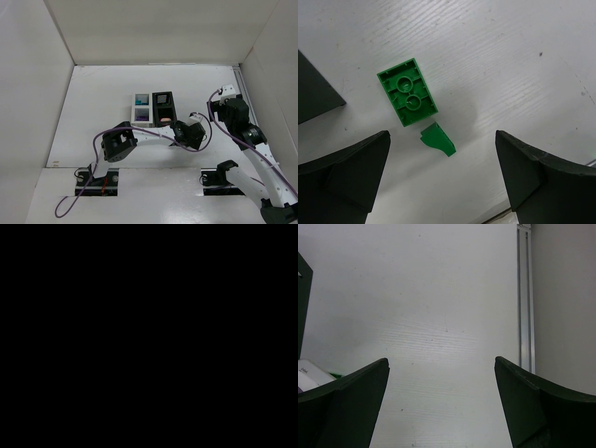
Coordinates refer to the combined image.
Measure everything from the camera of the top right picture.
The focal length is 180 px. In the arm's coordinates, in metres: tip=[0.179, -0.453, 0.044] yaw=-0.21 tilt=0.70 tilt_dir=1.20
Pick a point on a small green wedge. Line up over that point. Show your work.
Small green wedge: pixel (437, 141)
Spot straight below the gripper: (439, 129)
Gap right in the image: about -0.003 m
Gap up in the image: about -0.012 m
Image right, in the arm's axes = (cos(yaw), sin(yaw)) = (cos(-0.21), sin(-0.21)) = (0.978, -0.208)
Image up, in the arm's axes = (-sin(yaw), cos(yaw)) = (0.208, 0.978)
Move = gap right * image right + gap up * image up = -0.003 * (0.978, -0.208) + (-0.012) * (0.208, 0.978) = (-0.005, -0.011) m
Target = tip + move = (0.179, -0.453) + (-0.005, -0.011) = (0.174, -0.464) m
Length of the move = sqrt((-0.005)^2 + (-0.011)^2) = 0.012 m
Lined up before moving (within 0.02 m)? 0.012 < 0.02, so yes
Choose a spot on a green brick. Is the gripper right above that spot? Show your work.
Green brick: pixel (407, 92)
Spot straight below the gripper: (439, 129)
Gap right in the image: about -0.026 m
Gap up in the image: about 0.034 m
Image right, in the arm's axes = (cos(yaw), sin(yaw)) = (cos(-0.21), sin(-0.21)) = (0.978, -0.208)
Image up, in the arm's axes = (-sin(yaw), cos(yaw)) = (0.208, 0.978)
Move = gap right * image right + gap up * image up = -0.026 * (0.978, -0.208) + 0.034 * (0.208, 0.978) = (-0.018, 0.039) m
Target = tip + move = (0.179, -0.453) + (-0.018, 0.039) = (0.161, -0.414) m
Length of the move = sqrt((-0.018)^2 + 0.039^2) = 0.043 m
Lined up (within 0.02 m)? 0.043 >= 0.02, so no
